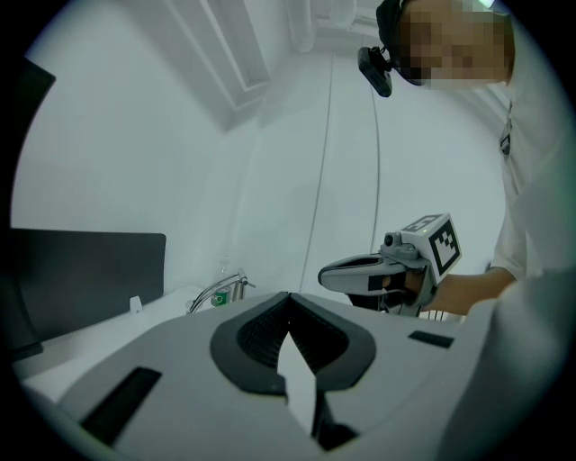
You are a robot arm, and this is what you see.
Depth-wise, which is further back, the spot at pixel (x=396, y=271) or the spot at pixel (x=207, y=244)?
The spot at pixel (x=207, y=244) is the more distant one.
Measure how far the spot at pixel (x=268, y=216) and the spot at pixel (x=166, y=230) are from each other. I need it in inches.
It comes to 17.1 inches.
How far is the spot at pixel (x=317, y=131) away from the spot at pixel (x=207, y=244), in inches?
Approximately 32.3 inches.
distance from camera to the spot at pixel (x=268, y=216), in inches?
About 25.3 inches from the camera.
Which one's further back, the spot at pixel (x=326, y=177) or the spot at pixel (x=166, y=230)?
Probably the spot at pixel (x=326, y=177).
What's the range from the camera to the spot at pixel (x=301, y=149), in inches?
It's roughly 25.3 inches from the lens.
